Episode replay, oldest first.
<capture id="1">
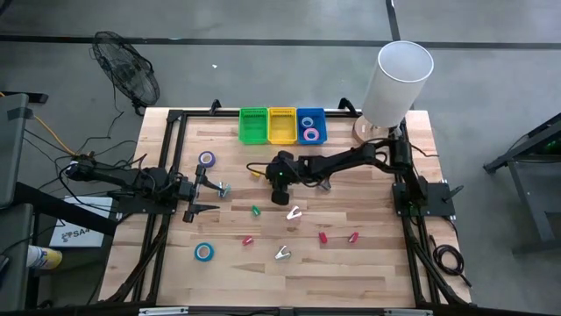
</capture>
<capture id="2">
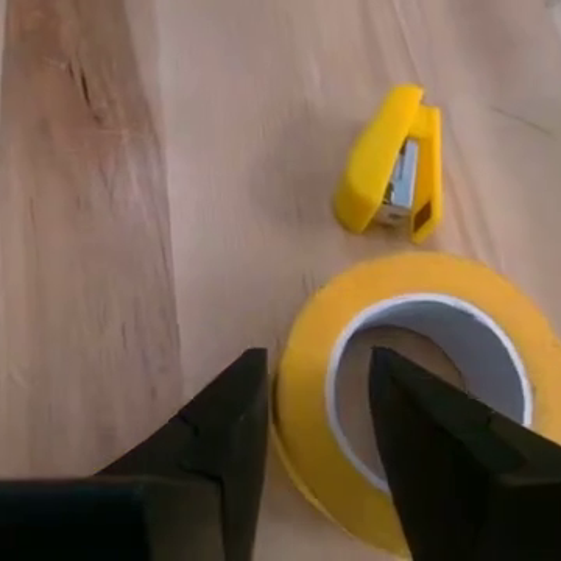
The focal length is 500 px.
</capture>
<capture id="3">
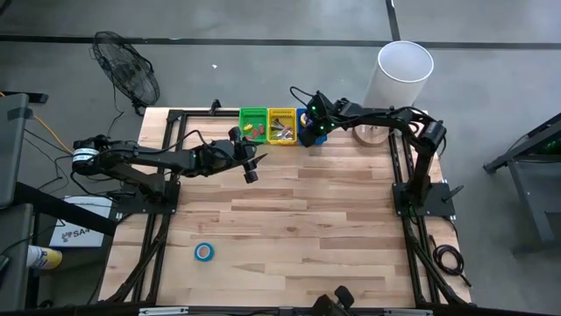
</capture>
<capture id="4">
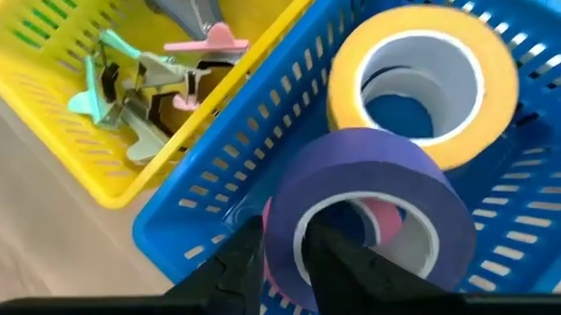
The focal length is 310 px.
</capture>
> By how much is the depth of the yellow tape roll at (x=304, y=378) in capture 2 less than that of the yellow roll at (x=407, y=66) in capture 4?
22 millimetres.
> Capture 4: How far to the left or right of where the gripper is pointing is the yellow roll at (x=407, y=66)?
Right 47 millimetres.
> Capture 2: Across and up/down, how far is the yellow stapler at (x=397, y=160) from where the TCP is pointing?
Right 20 millimetres, up 39 millimetres.
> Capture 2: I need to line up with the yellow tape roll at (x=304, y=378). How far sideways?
Left 5 millimetres.
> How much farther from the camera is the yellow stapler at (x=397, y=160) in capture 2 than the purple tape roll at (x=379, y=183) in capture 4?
46 millimetres.
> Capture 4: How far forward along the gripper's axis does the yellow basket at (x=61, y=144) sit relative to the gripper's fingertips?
Approx. 22 millimetres.
